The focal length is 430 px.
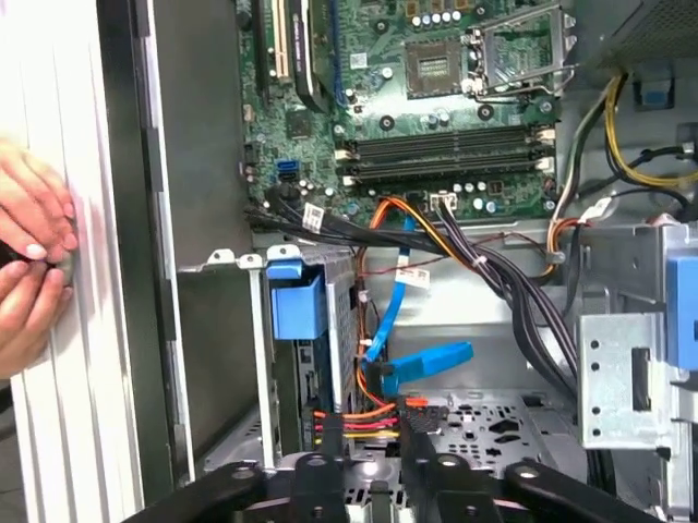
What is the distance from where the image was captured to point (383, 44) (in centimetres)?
33.9

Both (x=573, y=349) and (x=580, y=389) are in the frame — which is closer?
(x=580, y=389)

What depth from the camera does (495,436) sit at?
29.8 cm

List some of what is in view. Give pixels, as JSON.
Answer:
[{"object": "blue data cable", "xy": [420, 364]}]

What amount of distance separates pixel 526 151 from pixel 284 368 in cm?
23.3

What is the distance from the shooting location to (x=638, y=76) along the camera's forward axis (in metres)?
0.303

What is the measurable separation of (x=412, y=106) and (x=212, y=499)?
31.1 centimetres

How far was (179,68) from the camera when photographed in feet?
0.825

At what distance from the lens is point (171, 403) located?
223 mm

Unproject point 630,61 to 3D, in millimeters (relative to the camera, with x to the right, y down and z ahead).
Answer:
(182, -131, 274)

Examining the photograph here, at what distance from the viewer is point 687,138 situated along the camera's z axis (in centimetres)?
31.1

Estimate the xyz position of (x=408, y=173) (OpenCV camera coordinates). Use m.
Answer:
(0.046, -0.068, 0.319)

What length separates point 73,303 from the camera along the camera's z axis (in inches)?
17.02

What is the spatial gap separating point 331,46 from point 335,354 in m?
0.229

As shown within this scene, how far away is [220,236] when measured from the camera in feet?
1.025

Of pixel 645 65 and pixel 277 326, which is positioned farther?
pixel 645 65

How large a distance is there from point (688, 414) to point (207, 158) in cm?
29.8

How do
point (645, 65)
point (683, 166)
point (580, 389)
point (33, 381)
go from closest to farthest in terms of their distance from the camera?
point (580, 389)
point (645, 65)
point (683, 166)
point (33, 381)
